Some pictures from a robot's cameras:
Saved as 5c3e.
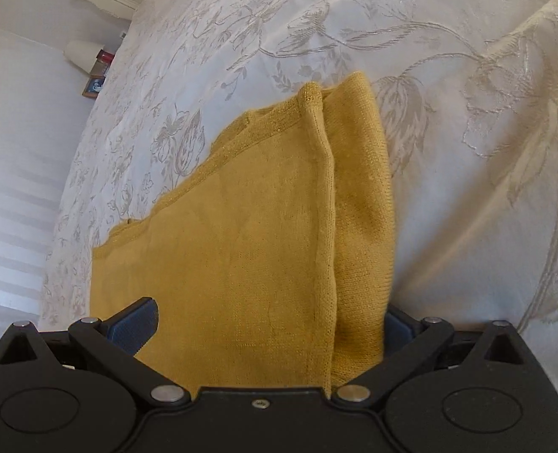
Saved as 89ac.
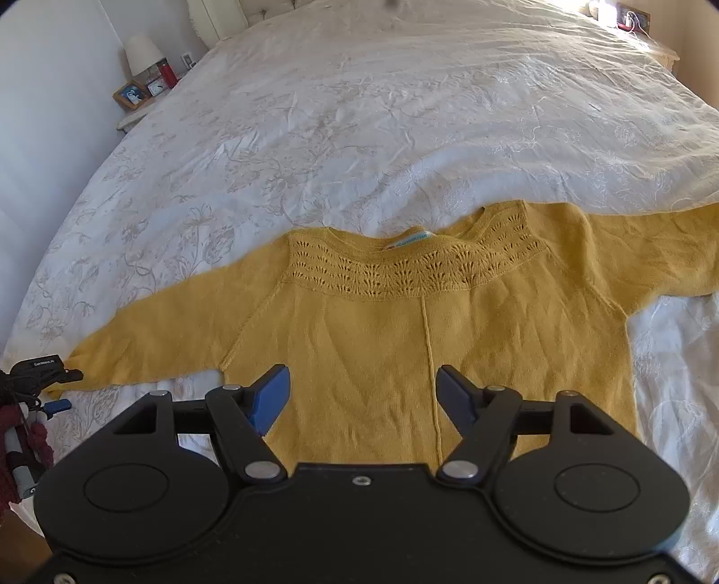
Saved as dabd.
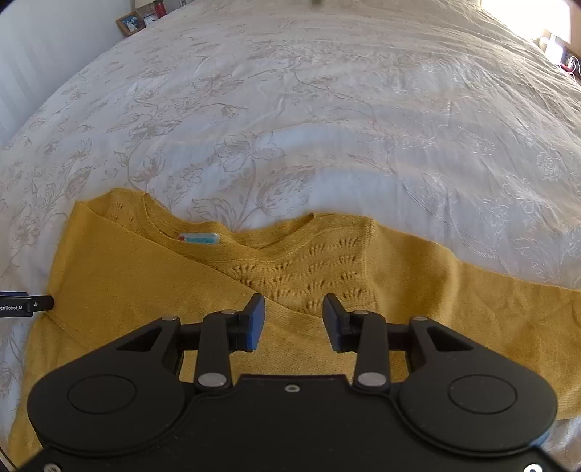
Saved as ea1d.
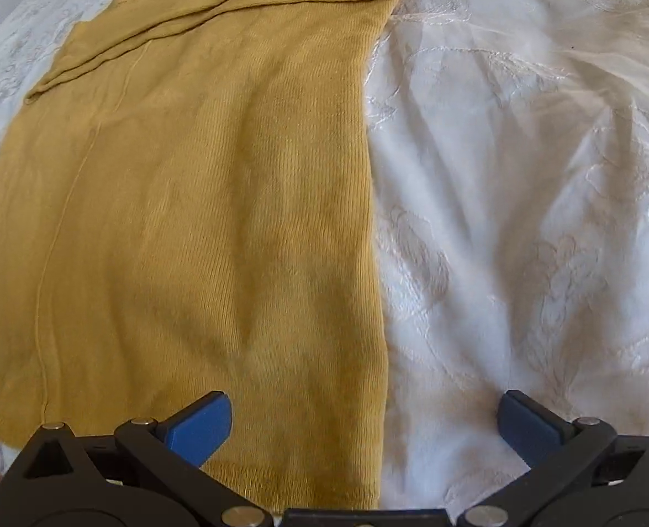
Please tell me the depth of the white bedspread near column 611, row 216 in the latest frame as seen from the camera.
4.5 in

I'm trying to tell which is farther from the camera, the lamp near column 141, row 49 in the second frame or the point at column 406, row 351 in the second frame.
The lamp near column 141, row 49 in the second frame

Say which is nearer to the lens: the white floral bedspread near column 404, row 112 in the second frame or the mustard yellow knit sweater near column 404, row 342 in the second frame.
The mustard yellow knit sweater

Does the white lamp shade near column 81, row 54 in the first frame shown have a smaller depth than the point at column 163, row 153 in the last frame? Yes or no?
No

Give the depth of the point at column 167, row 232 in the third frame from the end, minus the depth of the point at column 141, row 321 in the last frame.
12.0 in

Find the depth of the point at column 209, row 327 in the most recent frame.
6.1 in

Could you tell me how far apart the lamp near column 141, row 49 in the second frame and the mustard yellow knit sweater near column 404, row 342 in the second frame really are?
77.6 in

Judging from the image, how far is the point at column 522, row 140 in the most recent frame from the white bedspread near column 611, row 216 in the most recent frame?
1.9 in

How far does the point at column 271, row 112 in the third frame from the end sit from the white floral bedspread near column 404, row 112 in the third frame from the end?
11.7 in

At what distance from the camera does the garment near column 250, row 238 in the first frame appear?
6.7 in

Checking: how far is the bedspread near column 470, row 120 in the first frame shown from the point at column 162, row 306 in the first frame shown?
8.8 in

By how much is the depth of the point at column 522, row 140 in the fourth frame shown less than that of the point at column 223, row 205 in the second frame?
12.7 in

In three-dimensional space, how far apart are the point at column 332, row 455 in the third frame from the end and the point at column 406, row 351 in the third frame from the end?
4.4 in

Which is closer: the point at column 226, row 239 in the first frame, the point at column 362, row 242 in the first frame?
The point at column 362, row 242 in the first frame

